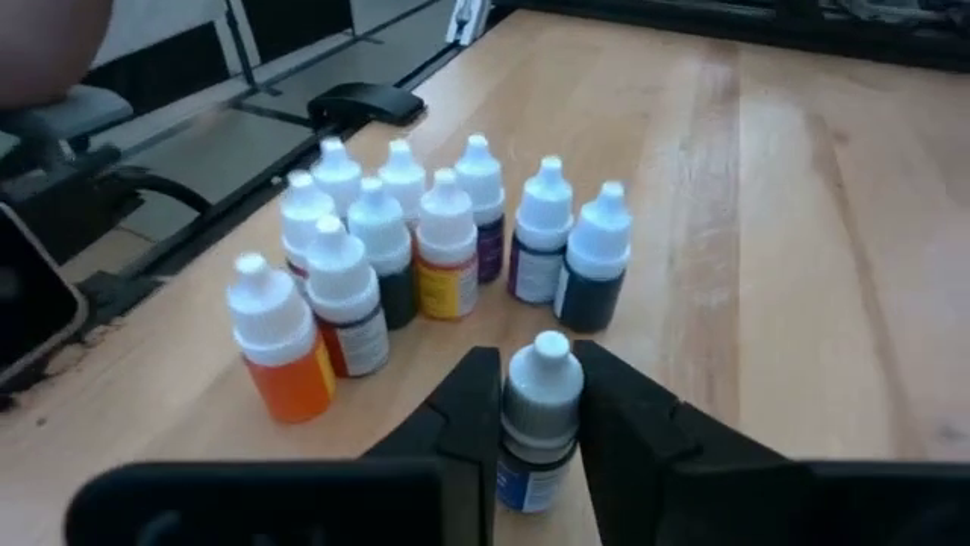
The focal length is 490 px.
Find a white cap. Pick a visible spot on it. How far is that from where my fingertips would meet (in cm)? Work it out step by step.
Where the fingertips would meet: pixel (534, 358), depth ≈ 10.9 cm
White cap: pixel (476, 167), depth ≈ 14.6 cm
Forward = object depth - fingertip depth = 14.6 - 10.9 = 3.7 cm
Right of the fingertips ≈ -1.4 cm
Down from the fingertips ≈ -5.0 cm
Total distance = sqrt(forward^2 + right^2 + down^2) = sqrt(3.7^2 + (-1.4)^2 + (-5.0)^2) = 6.4 cm
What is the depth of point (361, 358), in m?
0.135
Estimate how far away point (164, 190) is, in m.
0.179
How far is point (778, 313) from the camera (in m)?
0.167
